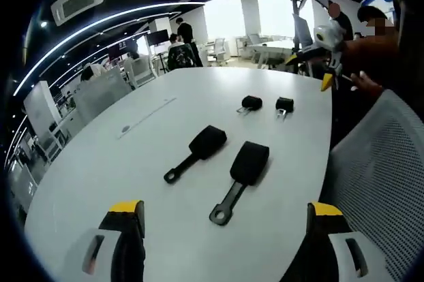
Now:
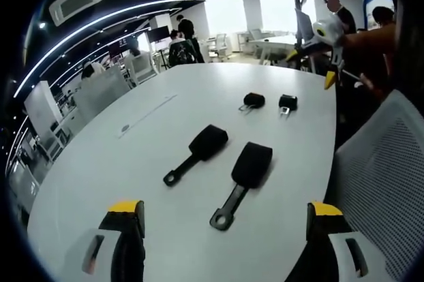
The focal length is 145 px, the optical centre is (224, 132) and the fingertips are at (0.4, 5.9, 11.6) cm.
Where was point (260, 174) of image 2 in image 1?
[257, 172]
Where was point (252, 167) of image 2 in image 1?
[250, 165]
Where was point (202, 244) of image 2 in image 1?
[201, 239]
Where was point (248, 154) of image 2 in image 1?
[245, 153]
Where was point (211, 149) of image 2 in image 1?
[210, 148]
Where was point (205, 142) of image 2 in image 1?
[204, 141]
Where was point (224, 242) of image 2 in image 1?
[223, 237]
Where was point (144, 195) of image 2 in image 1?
[144, 194]
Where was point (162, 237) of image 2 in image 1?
[162, 233]
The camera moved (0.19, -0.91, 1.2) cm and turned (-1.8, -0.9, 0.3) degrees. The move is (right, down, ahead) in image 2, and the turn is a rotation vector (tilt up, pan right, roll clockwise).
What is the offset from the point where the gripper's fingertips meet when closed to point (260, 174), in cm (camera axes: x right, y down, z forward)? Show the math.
In image 1: (257, 172)
Lens distortion: small
With the camera's turn undone = (257, 172) rotated by (1.8, 0.9, -0.3) degrees = (259, 167)
Shift in y = 167 − 174 = -7 px, too small to triangulate
Estimated depth ≈ 21.4 cm
Right of the camera ≈ 5.6 cm
Down from the camera ≈ 6.6 cm
From the fingertips = (right, down, depth) − fingertips = (5.6, 6.6, 21.4) − (0.4, 5.9, 11.6) = (5.2, 0.7, 9.8) cm
If I closed now, would that point be between the fingertips? no
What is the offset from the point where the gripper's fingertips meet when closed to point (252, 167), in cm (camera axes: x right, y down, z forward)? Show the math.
In image 1: (250, 165)
Lens distortion: small
With the camera's turn undone = (250, 165) rotated by (1.8, 0.9, -0.3) degrees = (252, 160)
Shift in y = 160 − 167 = -7 px, too small to triangulate
Estimated depth ≈ 21.7 cm
Right of the camera ≈ 4.5 cm
Down from the camera ≈ 5.5 cm
From the fingertips = (right, down, depth) − fingertips = (4.5, 5.5, 21.7) − (0.4, 5.9, 11.6) = (4.1, -0.4, 10.1) cm
If I closed now, would that point be between the fingertips? no
